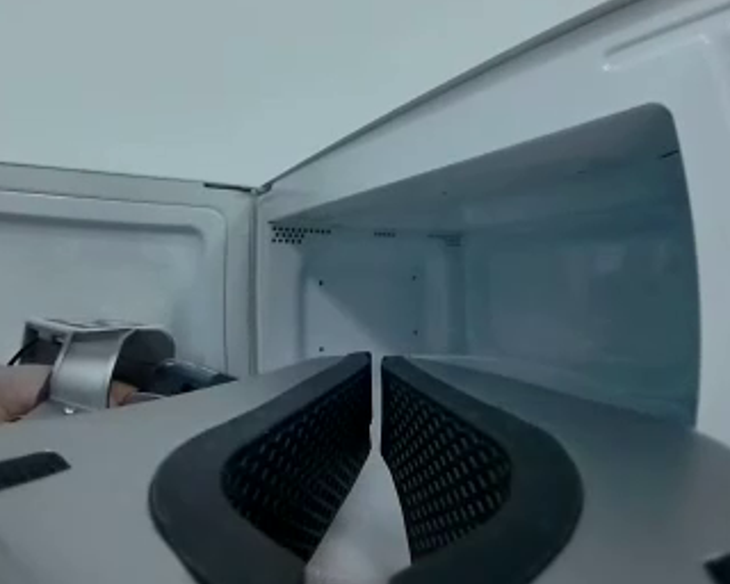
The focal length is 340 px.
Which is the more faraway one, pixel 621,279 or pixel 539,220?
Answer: pixel 539,220
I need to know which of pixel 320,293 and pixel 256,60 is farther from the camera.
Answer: pixel 256,60
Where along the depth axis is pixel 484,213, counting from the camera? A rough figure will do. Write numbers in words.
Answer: thirty-four centimetres
